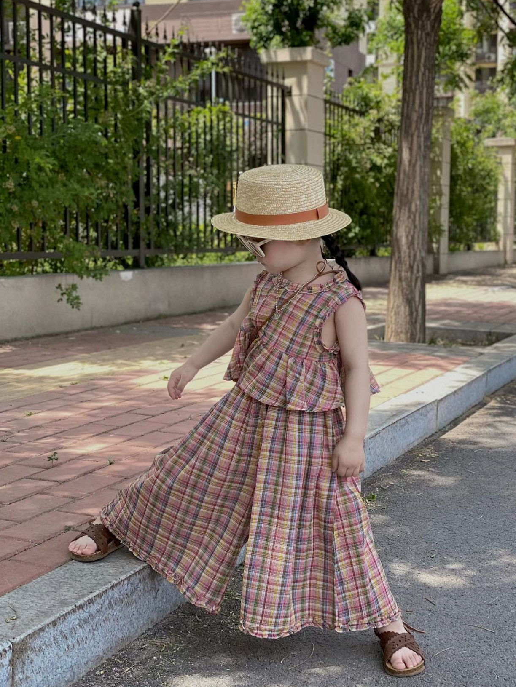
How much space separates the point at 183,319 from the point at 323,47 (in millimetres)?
23397

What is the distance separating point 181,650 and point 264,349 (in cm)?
94

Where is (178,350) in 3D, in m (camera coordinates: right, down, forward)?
(-0.66, 0.06, 7.59)

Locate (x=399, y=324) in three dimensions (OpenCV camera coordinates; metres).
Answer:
(1.23, -0.16, 8.08)

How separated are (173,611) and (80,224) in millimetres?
6499

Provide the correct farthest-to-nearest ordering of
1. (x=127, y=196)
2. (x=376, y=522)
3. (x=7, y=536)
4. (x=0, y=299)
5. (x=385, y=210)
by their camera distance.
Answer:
(x=385, y=210) → (x=127, y=196) → (x=0, y=299) → (x=376, y=522) → (x=7, y=536)

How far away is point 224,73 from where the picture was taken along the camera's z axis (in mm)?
11069

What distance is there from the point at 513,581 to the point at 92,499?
1601 mm

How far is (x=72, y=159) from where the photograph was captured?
8.35 metres

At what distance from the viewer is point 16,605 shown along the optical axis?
8.24 feet

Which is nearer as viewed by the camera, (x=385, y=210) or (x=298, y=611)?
(x=298, y=611)

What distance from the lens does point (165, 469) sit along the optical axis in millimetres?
2941

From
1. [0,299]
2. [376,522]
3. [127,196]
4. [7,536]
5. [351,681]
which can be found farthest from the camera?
[127,196]

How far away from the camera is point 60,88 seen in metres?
9.02

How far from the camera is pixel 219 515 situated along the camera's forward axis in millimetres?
2849

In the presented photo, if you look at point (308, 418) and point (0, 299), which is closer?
point (308, 418)

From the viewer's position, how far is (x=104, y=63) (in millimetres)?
9165

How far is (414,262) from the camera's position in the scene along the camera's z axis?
26.0ft

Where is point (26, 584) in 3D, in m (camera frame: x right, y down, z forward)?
(-0.66, 0.69, 2.66)

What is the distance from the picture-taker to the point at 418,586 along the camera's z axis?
3287mm

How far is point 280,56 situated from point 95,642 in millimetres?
10921

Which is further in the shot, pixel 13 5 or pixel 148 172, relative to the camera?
pixel 148 172

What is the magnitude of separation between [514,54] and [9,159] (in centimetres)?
707
